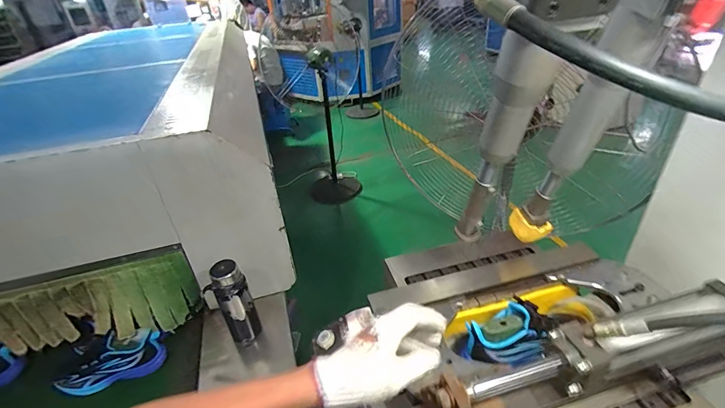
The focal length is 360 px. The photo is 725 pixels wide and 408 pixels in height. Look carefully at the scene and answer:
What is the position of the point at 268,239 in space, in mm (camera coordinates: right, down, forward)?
(-262, 98, 1013)

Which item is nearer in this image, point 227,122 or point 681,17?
point 681,17

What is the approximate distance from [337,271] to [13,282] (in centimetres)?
191.2

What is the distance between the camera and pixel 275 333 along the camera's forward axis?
41.53 inches

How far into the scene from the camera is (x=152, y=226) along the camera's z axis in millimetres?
917

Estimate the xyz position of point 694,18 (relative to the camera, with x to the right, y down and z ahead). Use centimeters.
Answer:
(36.5, -20.3, 39.9)

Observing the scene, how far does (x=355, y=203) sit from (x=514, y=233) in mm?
2036

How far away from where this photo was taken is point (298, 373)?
1.388 feet

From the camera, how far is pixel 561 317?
751 mm

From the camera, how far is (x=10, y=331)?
93.4 centimetres

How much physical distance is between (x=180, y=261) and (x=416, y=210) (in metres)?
1.833

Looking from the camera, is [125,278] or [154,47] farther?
[154,47]

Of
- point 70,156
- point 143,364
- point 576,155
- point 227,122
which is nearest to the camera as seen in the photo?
point 576,155

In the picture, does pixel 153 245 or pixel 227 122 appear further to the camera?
pixel 227 122

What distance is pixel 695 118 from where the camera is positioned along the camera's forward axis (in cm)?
62.2

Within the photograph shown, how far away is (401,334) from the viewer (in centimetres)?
43.6

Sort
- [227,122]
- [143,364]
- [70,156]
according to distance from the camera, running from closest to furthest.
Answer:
1. [70,156]
2. [143,364]
3. [227,122]

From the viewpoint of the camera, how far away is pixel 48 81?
1467mm

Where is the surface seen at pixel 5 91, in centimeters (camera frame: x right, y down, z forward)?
(-146.8, -46.2, 149.9)

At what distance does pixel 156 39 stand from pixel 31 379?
202.6cm

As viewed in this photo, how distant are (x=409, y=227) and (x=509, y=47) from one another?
87.40 inches

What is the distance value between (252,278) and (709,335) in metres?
0.966

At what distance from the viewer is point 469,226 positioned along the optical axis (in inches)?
27.47
